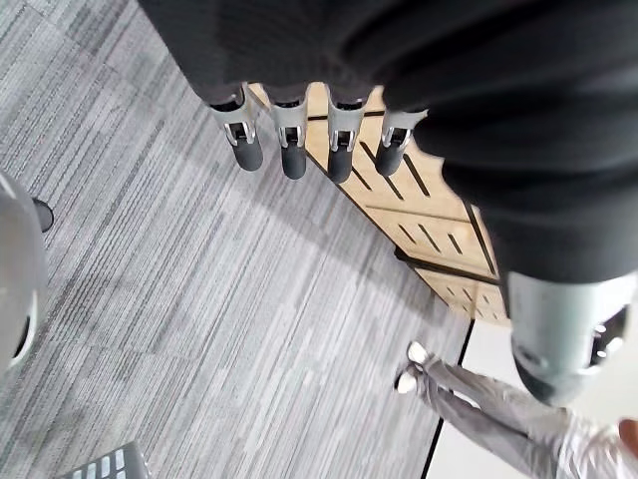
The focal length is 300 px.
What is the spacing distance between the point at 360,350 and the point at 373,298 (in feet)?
0.718

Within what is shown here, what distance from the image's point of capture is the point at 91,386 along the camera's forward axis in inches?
24.31

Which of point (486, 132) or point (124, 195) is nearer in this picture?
point (486, 132)

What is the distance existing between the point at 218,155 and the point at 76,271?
38.5 centimetres

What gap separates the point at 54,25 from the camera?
50.7 centimetres

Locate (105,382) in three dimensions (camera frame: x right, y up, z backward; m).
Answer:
(-0.468, -0.282, -0.635)

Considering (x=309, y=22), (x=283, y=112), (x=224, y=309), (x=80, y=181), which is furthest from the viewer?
(x=224, y=309)

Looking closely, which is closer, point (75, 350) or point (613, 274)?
point (613, 274)

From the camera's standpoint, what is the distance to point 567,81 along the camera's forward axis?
60 millimetres

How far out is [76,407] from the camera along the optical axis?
60.3cm

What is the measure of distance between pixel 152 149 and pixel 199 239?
0.714 ft

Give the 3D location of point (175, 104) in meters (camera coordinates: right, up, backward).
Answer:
(-0.332, 0.317, -0.663)

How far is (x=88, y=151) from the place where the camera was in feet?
1.871

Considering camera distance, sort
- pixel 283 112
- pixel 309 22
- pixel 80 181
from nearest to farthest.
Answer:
pixel 309 22 → pixel 283 112 → pixel 80 181

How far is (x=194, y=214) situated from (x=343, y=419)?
3.267 ft

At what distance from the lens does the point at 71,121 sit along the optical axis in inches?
21.49

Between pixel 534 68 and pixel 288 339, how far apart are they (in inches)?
37.58

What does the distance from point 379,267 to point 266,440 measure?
0.713 metres

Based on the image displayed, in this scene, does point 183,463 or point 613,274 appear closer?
point 613,274

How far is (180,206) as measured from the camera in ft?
2.288

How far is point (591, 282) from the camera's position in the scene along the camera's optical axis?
92 mm

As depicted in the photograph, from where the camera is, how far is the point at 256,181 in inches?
31.88

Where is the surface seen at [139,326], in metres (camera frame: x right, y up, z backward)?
(-0.416, -0.172, -0.668)
